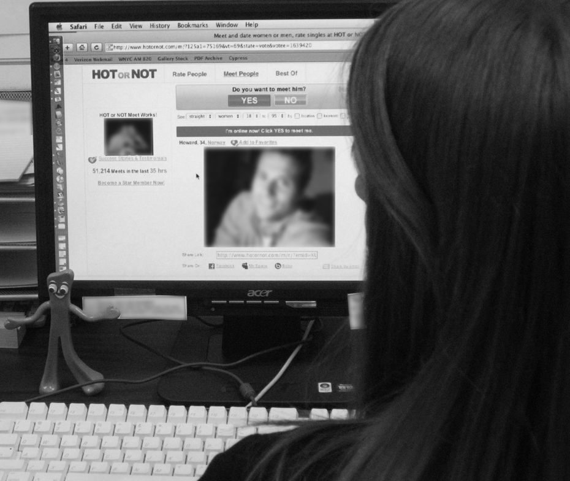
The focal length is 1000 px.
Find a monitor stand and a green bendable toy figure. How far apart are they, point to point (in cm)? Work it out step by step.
Monitor stand: at (263, 333), depth ≈ 114.1 cm
Green bendable toy figure: at (64, 334), depth ≈ 105.6 cm
Difference in the image plane ≈ 20.7 cm
Depth difference = 114.1 - 105.6 = 8.5 cm
Total distance = √(difference in the image plane² + depth difference²) = √(20.7² + 8.5²) = 22.4 cm
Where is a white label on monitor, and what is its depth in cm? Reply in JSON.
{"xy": [139, 307], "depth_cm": 107.5}
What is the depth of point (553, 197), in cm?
69.0
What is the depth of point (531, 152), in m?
0.68
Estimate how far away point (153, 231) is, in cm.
107.8
